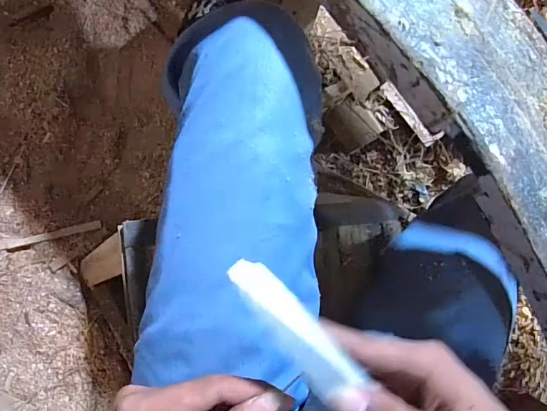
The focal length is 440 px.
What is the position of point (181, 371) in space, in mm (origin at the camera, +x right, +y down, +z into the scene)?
(-69, 126, 313)

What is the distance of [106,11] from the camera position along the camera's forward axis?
0.88 m

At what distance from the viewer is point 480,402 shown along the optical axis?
0.648 ft

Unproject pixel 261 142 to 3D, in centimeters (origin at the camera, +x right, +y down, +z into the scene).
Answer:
(-0.8, -4.8, 33.0)

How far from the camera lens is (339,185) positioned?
0.81 m

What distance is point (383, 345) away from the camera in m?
0.22

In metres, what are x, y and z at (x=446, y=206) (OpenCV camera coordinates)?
(0.223, -0.006, 0.537)

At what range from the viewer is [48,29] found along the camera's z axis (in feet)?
2.86

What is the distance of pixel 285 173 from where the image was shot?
0.34 m

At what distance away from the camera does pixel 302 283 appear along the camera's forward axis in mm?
360

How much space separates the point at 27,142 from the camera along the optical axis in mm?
826

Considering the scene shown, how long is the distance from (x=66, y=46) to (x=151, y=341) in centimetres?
78.1

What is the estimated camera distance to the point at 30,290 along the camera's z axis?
77.4 cm

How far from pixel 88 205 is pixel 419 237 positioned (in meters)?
0.64
